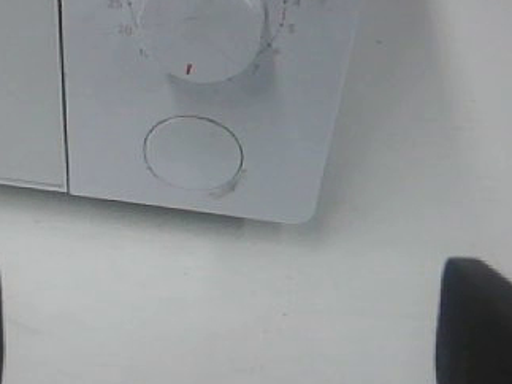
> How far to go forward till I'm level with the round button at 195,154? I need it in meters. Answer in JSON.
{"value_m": 0.154}
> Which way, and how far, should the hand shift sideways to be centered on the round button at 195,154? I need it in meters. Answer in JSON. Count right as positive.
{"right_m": -0.006}
